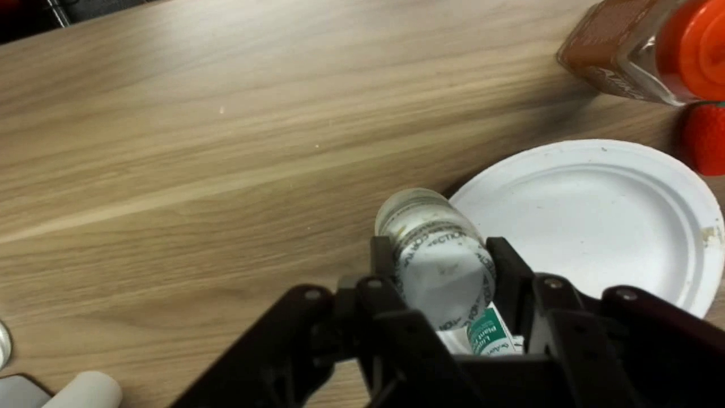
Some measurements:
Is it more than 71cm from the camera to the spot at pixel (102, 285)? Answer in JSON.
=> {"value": false}
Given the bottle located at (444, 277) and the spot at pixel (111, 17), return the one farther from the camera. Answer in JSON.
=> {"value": "spot at pixel (111, 17)"}
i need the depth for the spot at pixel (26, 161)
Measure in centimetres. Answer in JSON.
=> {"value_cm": 30.3}
